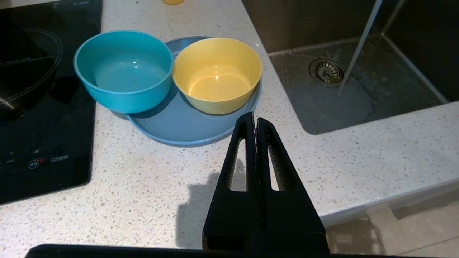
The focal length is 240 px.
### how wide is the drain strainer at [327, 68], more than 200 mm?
No

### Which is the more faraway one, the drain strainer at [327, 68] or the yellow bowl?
The drain strainer

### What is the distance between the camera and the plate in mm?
322 mm

